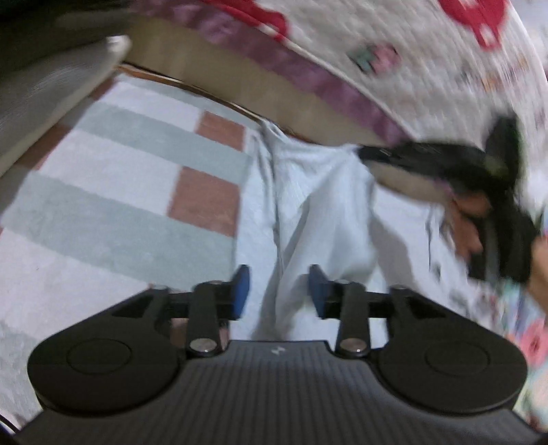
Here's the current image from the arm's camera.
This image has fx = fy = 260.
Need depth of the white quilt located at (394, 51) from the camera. about 312 millimetres
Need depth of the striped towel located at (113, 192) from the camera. about 190 millimetres
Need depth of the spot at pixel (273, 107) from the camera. about 398 millimetres
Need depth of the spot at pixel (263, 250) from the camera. about 241 millimetres
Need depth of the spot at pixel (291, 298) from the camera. about 199 millimetres
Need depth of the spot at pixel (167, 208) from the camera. about 213 millimetres
